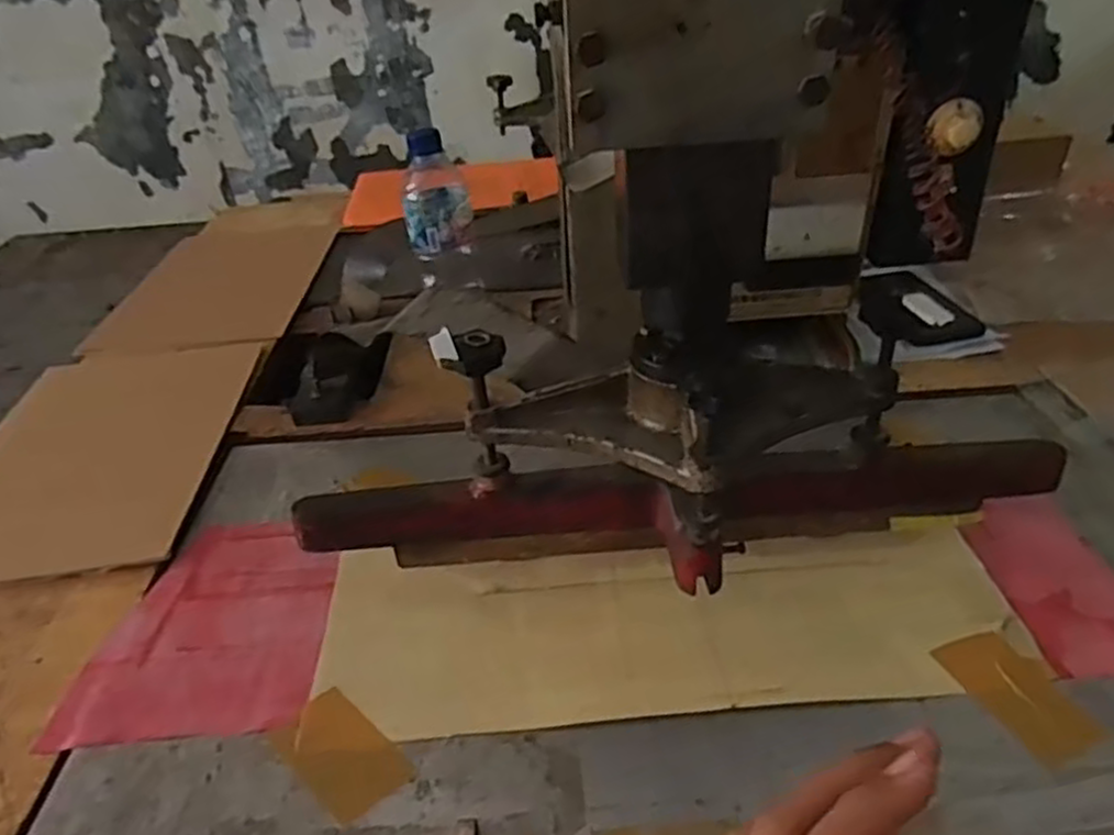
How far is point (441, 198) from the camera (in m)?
0.739
